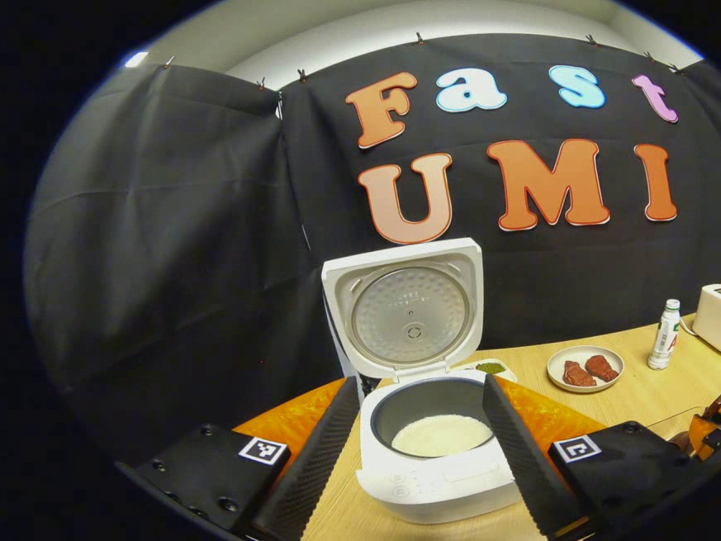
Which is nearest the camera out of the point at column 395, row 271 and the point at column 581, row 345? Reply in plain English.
In the comparison between the point at column 395, row 271 and the point at column 581, row 345, the closer to the camera is the point at column 395, row 271.
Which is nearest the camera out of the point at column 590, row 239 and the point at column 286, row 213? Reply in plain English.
In the comparison between the point at column 590, row 239 and the point at column 286, row 213, the closer to the camera is the point at column 590, row 239.
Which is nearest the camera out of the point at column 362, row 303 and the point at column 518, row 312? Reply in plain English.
In the comparison between the point at column 362, row 303 and the point at column 518, row 312, the closer to the camera is the point at column 362, row 303.
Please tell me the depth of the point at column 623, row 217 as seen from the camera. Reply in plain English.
Measured from the camera, the point at column 623, row 217 is 44.8 centimeters away.
